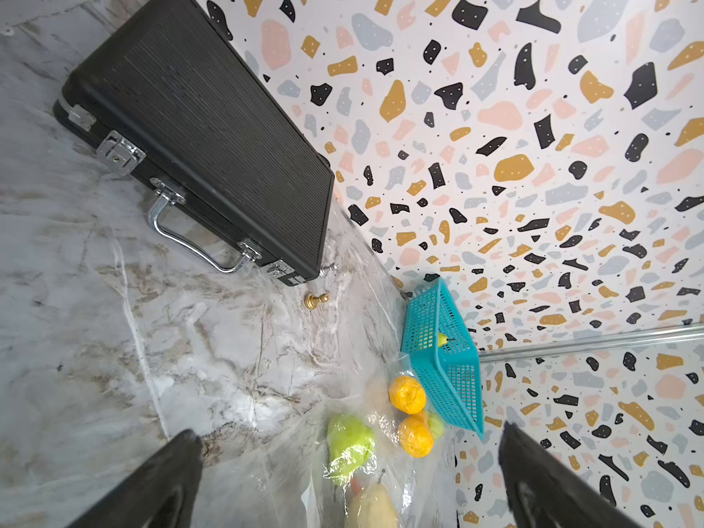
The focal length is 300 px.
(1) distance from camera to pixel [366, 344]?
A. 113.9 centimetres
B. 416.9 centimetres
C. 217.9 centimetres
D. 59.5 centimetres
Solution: D
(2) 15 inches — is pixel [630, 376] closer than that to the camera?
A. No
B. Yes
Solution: A
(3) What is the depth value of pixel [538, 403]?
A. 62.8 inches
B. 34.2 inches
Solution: B
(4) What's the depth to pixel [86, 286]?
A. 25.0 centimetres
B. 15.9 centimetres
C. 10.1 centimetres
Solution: A
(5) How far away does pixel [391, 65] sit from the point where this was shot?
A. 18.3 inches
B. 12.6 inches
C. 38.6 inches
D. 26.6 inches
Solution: A
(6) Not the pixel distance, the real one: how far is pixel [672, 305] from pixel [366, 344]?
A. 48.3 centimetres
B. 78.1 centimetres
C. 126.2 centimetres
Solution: B
